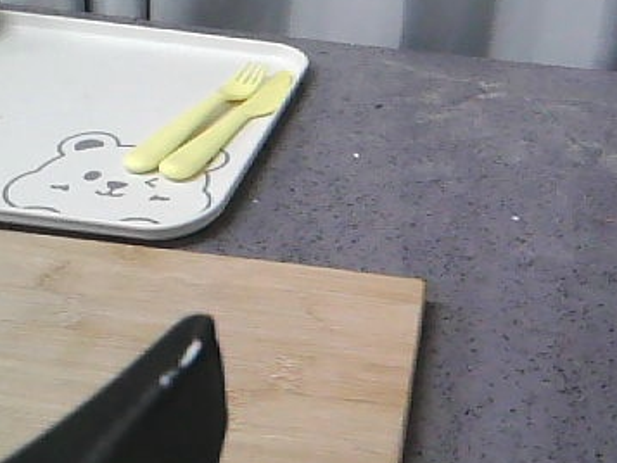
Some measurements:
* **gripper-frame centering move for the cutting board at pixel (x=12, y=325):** 0.186 meters to the left, 0.135 meters down
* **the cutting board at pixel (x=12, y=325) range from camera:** 0.368 meters
